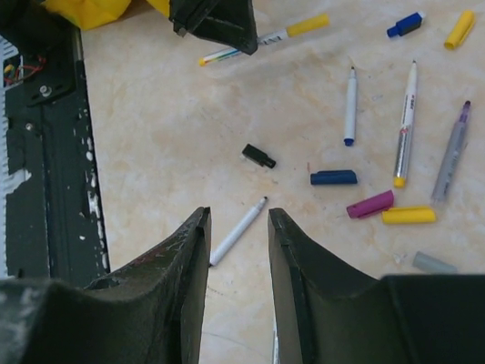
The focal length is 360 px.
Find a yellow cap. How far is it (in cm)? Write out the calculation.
Location: (465, 23)
Opposite edges: (449, 49), (472, 11)
Size in the image = √((472 - 449)² + (49 - 11)²) = 44 px
Real size ≈ 4.5 cm
Distance from the camera = focal length × real size / size in the image = 360 × 4.5 / 44 = 36.8 cm
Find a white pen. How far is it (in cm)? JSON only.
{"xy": [352, 85], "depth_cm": 35.5}
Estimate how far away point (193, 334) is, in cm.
9.7
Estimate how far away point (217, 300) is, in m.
0.324
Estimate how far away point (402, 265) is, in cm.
29.7
